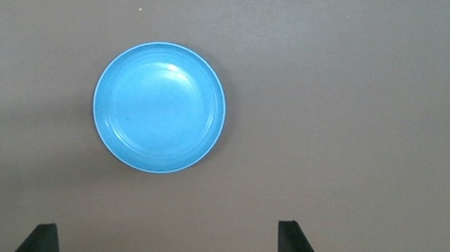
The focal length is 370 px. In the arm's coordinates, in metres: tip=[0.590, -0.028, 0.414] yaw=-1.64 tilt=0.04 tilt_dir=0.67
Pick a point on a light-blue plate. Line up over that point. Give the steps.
Light-blue plate: at (159, 96)
Where the gripper would land: (191, 109)
Offset right in the picture ~ -0.050 m
Offset up in the picture ~ 0.021 m
Picture right, in the arm's axes = (cos(yaw), sin(yaw)) = (cos(-1.64), sin(-1.64)) = (-0.069, -0.998)
Picture up, in the arm's axes = (-sin(yaw), cos(yaw)) = (0.998, -0.069)
Move = offset right * picture right + offset up * picture up = -0.050 * (-0.069, -0.998) + 0.021 * (0.998, -0.069) = (0.024, 0.048) m
New position = tip + move = (0.590, -0.028) + (0.024, 0.048) = (0.614, 0.020) m
Distance to move = sqrt(0.024**2 + 0.048**2) = 0.054 m
Lined up before the move (within 0.02 m)? 0.054 >= 0.02, so no
